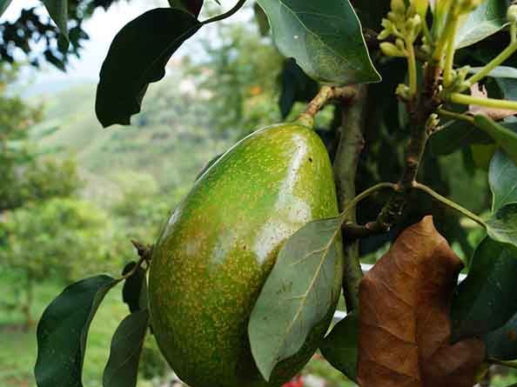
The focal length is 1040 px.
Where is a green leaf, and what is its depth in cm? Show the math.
Location: (297, 292)
Edges: (260, 370), (339, 216)
Apparent size = sqrt((339 - 260)^2 + (370 - 216)^2) = 173 px
True size ≈ 7.9 cm
Depth = focal length * true size / apparent size = 1040 * 7.9 / 173 = 47.5 cm
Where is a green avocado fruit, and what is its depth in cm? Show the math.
Location: (237, 256)
Edges: (190, 384), (286, 123)
Apparent size = sqrt((286 - 190)^2 + (384 - 123)^2) = 278 px
True size ≈ 13.6 cm
Depth = focal length * true size / apparent size = 1040 * 13.6 / 278 = 50.9 cm
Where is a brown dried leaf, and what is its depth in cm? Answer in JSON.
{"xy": [414, 327], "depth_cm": 48.9}
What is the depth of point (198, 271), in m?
0.497
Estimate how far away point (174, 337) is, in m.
0.506
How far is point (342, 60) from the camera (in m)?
0.469
